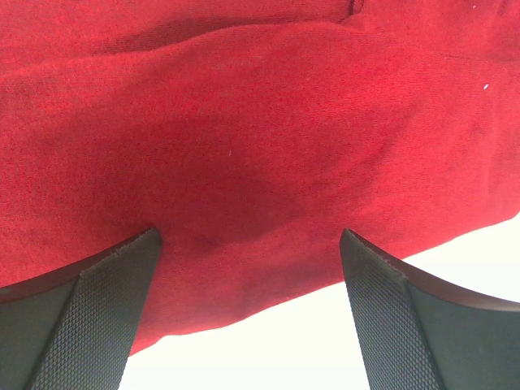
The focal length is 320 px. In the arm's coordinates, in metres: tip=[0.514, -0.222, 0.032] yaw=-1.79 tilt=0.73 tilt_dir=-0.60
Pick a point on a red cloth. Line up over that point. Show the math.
Red cloth: pixel (253, 127)
Going straight down, the gripper lands at: (240, 226)
Offset right in the image ≈ 0.006 m
Offset up in the image ≈ 0.048 m
Image right, in the arm's axes = (cos(yaw), sin(yaw)) = (cos(-1.79), sin(-1.79)) = (-0.217, -0.976)
Image up, in the arm's axes = (-sin(yaw), cos(yaw)) = (0.976, -0.217)
Move = offset right · image right + offset up · image up = 0.006 · (-0.217, -0.976) + 0.048 · (0.976, -0.217) = (0.046, -0.016) m
Target = tip + move = (0.514, -0.222) + (0.046, -0.016) = (0.560, -0.238) m
Distance to move = √(0.046² + (-0.016)²) = 0.049 m
Lined up already (within 0.02 m)? 0.049 ≥ 0.02, so no
